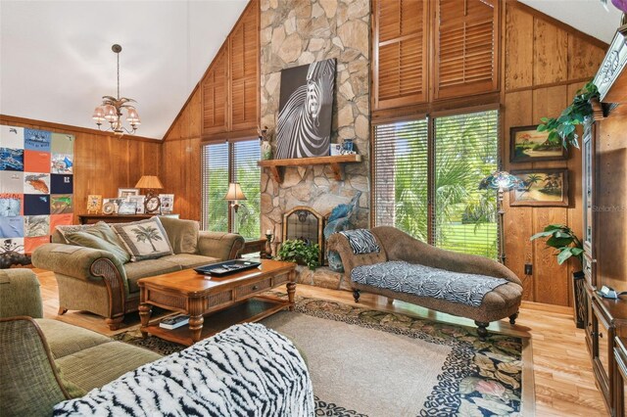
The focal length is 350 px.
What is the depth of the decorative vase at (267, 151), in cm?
558.6
